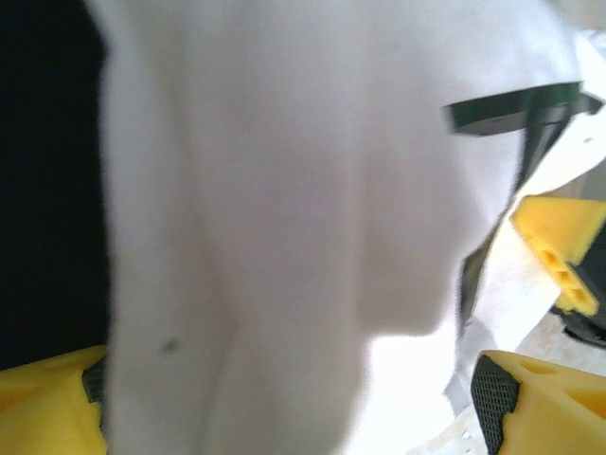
which is deeper the spot at pixel [500, 253] or the spot at pixel [579, 140] The spot at pixel [500, 253]
The spot at pixel [542, 387] — depth? A rough figure will do. 3 inches
How far away does the spot at pixel [512, 118] sit from the point where this was shot? A rough figure will do. 4 inches
Which of the two, the spot at pixel [38, 405] or the spot at pixel [511, 56], is further from the camera? The spot at pixel [511, 56]
